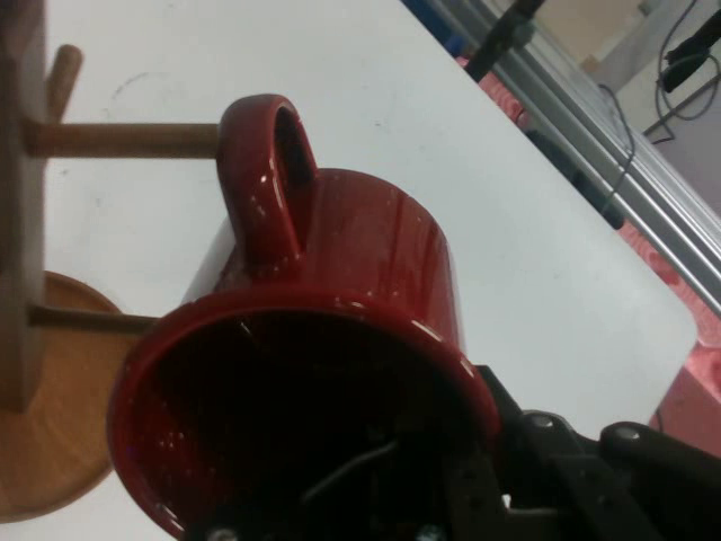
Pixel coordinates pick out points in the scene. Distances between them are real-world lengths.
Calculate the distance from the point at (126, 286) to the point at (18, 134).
309 millimetres.
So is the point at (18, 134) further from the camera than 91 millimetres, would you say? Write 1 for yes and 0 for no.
1
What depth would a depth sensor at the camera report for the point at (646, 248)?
912 millimetres.
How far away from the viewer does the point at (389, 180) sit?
594 millimetres.
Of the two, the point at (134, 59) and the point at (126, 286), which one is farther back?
The point at (134, 59).
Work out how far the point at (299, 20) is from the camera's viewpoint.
634 millimetres.
